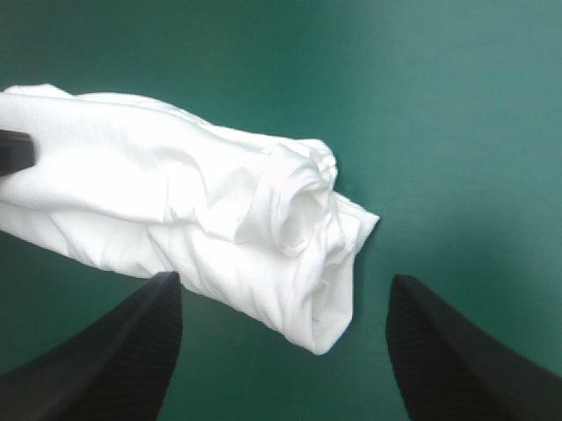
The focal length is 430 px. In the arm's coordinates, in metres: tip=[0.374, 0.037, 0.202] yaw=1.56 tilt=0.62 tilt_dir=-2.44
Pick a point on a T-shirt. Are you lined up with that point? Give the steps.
T-shirt: pixel (176, 194)
Going straight down, the gripper lands at: (376, 270)
Offset right in the image ≈ -0.097 m
Offset up in the image ≈ 0.039 m
Image right, in the arm's axes = (cos(yaw), sin(yaw)) = (cos(1.56), sin(1.56)) = (0.011, 1.000)
Image up, in the arm's axes = (-sin(yaw), cos(yaw)) = (-1.000, 0.011)
Move = offset right · image right + offset up · image up = -0.097 · (0.011, 1.000) + 0.039 · (-1.000, 0.011) = (-0.040, -0.097) m
Target = tip + move = (0.374, 0.037) + (-0.040, -0.097) = (0.334, -0.060) m
Distance to move = √((-0.040)² + (-0.097)²) = 0.105 m
Lined up (within 0.02 m)? 0.105 ≥ 0.02, so no
